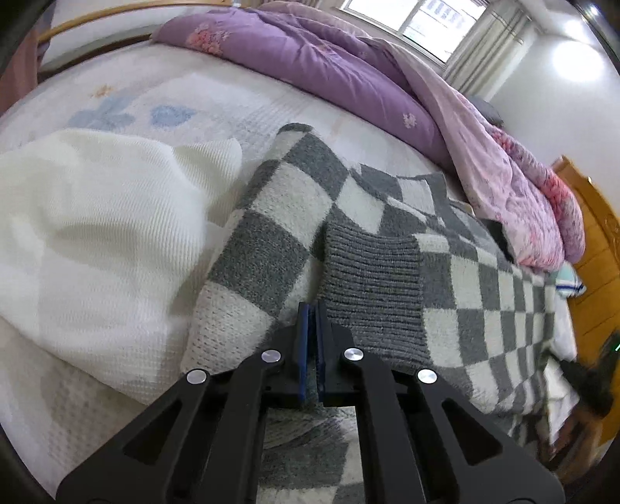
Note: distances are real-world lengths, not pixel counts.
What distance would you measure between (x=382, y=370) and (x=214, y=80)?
0.46 metres

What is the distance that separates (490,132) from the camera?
0.59 metres

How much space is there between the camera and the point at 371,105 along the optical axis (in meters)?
0.43

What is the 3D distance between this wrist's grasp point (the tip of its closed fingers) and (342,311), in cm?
1.9

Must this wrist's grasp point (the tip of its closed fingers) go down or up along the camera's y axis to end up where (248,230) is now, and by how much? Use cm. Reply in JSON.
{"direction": "up", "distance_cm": 4.6}

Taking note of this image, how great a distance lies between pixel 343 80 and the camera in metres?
0.41

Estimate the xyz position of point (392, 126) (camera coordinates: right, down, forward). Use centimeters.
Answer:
(18.1, -27.3, 45.1)

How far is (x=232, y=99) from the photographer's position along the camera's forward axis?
0.30 meters

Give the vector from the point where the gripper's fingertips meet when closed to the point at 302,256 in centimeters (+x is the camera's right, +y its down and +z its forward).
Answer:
(-0.5, -3.1, 0.9)

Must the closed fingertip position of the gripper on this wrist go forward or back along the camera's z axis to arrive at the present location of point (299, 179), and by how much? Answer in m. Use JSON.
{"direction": "forward", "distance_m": 0.027}

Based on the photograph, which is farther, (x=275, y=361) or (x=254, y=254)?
(x=254, y=254)

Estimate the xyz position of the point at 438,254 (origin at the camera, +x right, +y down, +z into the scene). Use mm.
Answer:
(101, 3, 169)

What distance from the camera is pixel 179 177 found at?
17.4 cm

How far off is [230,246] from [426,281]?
13.4 centimetres

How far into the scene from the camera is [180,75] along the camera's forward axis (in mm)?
285

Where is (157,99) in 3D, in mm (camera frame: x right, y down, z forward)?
(-217, -214, 233)

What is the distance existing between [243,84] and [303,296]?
404 mm

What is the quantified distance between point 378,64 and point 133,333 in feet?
2.55

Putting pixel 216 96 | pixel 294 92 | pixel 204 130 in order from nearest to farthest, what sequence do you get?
pixel 204 130, pixel 216 96, pixel 294 92

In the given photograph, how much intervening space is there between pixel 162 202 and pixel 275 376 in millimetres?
153

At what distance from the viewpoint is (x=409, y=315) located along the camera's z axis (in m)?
0.14

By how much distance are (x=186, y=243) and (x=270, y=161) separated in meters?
0.08

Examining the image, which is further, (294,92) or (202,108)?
(294,92)

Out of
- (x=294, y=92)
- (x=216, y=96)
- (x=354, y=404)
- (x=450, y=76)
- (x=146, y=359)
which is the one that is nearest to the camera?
(x=354, y=404)

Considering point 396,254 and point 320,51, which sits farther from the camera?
point 320,51

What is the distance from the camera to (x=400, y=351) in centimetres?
12.5

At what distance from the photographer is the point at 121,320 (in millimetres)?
109
